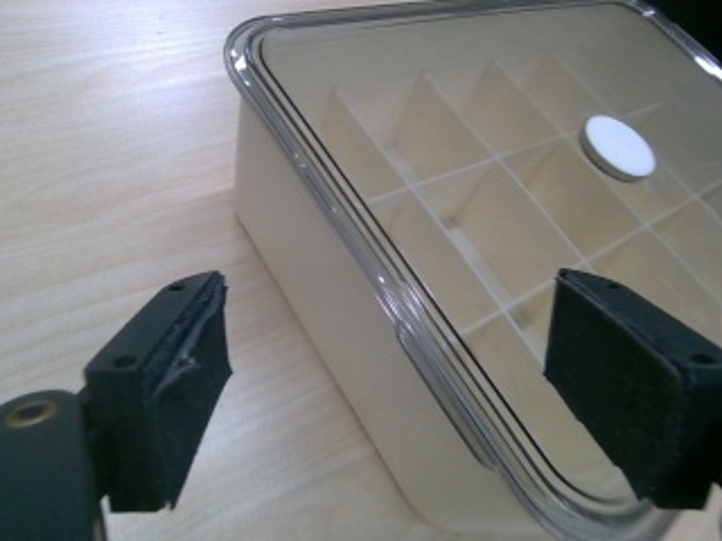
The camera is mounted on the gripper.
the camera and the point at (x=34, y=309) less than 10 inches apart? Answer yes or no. Yes.
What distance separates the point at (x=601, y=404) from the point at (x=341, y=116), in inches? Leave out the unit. 7.0
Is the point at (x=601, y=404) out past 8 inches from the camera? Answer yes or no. No.
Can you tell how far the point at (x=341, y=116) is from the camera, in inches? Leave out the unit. 8.9
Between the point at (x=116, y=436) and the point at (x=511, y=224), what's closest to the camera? point at (x=116, y=436)
